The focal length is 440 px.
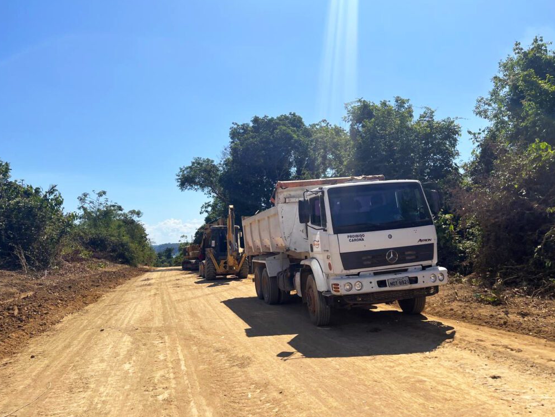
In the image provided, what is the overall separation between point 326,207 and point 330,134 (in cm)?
2550

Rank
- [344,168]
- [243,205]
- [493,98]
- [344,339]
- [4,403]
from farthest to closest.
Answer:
1. [243,205]
2. [344,168]
3. [493,98]
4. [344,339]
5. [4,403]

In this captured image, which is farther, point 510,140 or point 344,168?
point 344,168

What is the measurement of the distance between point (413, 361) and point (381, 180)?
3.62 meters

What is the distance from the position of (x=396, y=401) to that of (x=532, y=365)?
6.82 feet

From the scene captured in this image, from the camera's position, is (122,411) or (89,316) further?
(89,316)

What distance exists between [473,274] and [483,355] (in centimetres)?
651

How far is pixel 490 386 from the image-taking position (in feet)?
15.7

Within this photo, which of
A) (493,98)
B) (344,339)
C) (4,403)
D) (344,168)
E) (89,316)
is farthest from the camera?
(344,168)

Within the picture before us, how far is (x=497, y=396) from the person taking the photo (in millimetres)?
4460

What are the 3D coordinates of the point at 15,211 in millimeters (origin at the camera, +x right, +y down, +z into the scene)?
(-13899, 160, 23093)

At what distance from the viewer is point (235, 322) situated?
988 centimetres

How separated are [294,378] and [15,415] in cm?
324

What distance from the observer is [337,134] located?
104 feet

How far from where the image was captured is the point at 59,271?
24.8 meters

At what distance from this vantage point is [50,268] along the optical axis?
24.3 metres

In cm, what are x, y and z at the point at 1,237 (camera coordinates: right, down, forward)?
(-1431, 151, 2257)

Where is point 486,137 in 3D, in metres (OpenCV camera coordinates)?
(8.31, -2.82, 17.34)

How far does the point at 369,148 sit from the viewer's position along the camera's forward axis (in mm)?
19616

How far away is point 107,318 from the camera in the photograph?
11.5m

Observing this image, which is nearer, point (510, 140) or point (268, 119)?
point (510, 140)

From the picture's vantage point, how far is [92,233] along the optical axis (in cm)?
4240

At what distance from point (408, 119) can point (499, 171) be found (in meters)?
9.13
